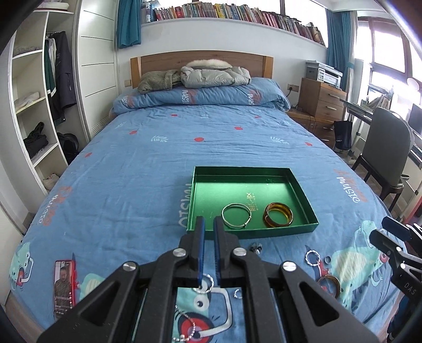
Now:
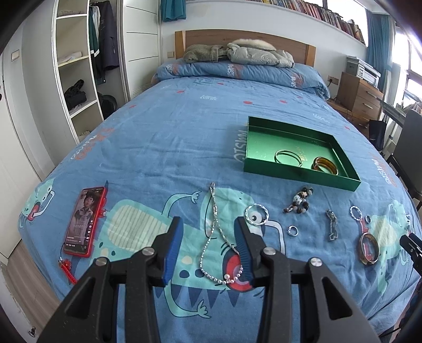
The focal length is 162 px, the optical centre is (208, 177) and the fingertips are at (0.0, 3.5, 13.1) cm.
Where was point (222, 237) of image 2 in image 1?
[174, 307]
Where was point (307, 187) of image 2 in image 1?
[255, 246]
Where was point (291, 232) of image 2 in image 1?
[237, 295]
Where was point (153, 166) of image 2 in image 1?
[107, 238]
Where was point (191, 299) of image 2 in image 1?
out of view
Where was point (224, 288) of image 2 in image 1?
out of view
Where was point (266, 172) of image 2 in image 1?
[211, 237]
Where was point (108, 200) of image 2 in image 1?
[78, 273]
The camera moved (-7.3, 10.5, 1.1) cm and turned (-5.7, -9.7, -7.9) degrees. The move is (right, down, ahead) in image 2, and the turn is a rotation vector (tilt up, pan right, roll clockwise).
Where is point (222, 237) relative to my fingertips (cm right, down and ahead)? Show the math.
Same point in image 1: (174, 307)
Lens distortion: too large to triangulate
Depth ~ 23.4 cm
Right of the camera ~ 2.1 cm
Down from the camera ~ 9.1 cm
Offset = (right, down, depth) - fingertips = (2.1, 9.1, 23.4) - (0.0, 3.5, 13.1) = (2.1, 5.6, 10.3) cm
Would the fingertips close on that exact spot? no
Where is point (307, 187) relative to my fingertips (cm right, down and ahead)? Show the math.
Same point in image 1: (255, 246)
Lens distortion: too large to triangulate
Depth ~ 28.9 cm
Right of the camera ~ 20.3 cm
Down from the camera ~ 2.0 cm
Offset = (right, down, depth) - fingertips = (20.3, 2.0, 28.9) - (0.0, 3.5, 13.1) = (20.3, -1.5, 15.8) cm
Would the fingertips close on that exact spot? no
